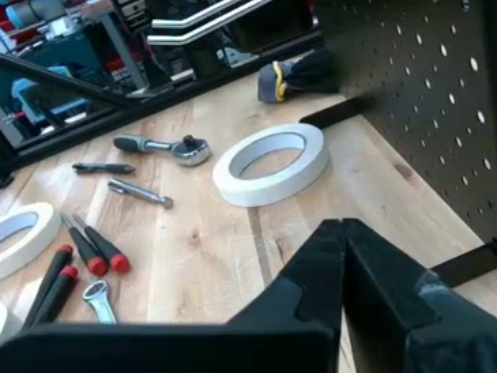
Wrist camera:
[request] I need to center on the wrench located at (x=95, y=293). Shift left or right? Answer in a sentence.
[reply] To bring the tool in line with the wrench located at (x=95, y=293), nudge it left.
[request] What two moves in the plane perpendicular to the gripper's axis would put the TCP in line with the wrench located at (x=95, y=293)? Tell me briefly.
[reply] You'd move 6.8 inches to the left and 6.7 inches down.
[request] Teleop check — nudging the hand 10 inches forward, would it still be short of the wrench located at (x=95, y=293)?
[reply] no
